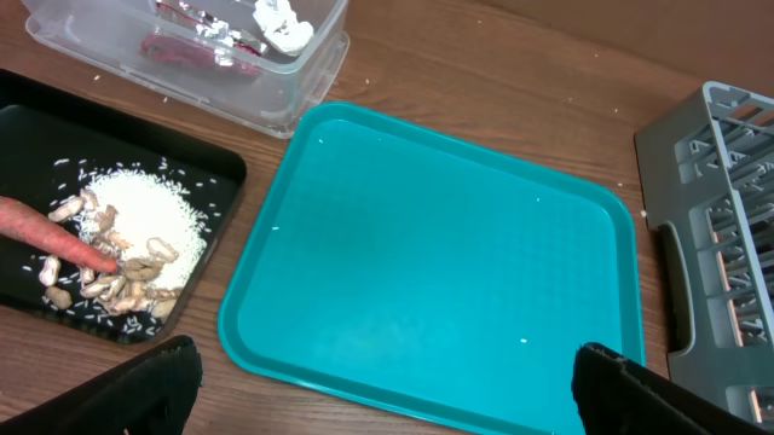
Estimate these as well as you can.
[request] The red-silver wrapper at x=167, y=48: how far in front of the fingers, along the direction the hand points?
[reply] 32.9 cm
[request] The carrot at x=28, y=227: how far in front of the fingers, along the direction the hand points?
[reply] 20.8 cm
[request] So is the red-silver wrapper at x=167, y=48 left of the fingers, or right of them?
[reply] left
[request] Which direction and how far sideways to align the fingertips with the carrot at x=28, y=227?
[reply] left 29.1 cm
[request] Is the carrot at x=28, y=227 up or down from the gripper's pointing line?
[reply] down
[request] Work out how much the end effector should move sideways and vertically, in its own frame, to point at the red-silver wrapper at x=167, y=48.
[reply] left 20.8 cm, up 5.5 cm
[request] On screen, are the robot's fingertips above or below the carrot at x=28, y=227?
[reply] below
